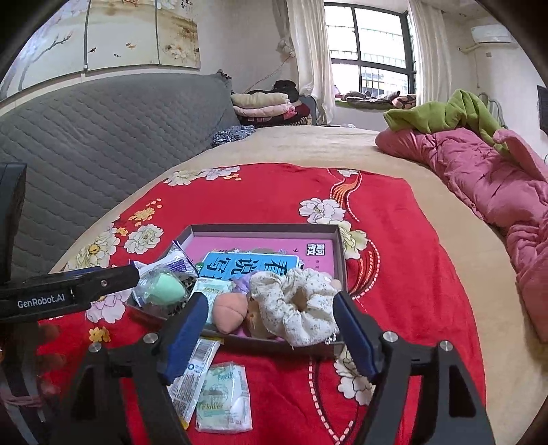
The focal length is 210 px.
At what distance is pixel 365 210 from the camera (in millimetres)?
432

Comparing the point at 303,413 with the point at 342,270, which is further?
the point at 342,270

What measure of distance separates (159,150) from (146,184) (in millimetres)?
208

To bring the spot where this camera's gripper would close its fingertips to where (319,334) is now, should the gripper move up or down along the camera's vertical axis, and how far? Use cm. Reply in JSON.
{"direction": "down", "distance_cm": 4.6}

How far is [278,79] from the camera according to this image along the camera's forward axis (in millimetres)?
2124

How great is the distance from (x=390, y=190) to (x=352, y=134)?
0.950 meters

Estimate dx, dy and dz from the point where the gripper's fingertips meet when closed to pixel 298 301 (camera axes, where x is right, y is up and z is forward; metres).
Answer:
(0.027, -0.029, 0.088)

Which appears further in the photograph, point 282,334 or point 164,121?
point 164,121

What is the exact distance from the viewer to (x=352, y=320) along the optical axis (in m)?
0.089

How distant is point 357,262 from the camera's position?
31.5 centimetres

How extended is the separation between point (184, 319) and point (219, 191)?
1.721ft

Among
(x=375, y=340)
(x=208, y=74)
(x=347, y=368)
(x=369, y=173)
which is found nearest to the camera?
(x=375, y=340)

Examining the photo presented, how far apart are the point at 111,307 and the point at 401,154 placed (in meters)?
1.142

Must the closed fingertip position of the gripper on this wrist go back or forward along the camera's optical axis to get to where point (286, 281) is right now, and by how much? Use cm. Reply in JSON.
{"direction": "forward", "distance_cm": 9.2}

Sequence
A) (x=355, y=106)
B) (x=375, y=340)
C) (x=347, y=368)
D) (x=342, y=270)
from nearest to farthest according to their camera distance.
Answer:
(x=375, y=340)
(x=347, y=368)
(x=342, y=270)
(x=355, y=106)

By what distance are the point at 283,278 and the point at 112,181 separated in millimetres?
779

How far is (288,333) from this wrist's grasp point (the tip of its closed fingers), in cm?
7.3

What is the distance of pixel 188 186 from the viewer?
2.069 feet

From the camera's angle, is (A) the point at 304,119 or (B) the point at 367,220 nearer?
(B) the point at 367,220

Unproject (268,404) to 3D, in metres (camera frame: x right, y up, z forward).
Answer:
(-0.004, -0.171, 0.169)

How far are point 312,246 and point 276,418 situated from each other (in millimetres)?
277

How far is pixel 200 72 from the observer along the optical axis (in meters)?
1.330

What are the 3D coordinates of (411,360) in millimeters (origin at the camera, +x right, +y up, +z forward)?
(56, -48, 59)

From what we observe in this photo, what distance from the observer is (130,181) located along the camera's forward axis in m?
0.697

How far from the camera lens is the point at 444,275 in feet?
0.844

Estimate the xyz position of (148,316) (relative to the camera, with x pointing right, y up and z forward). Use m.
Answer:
(-0.167, -0.104, 0.236)

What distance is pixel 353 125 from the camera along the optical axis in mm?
2142
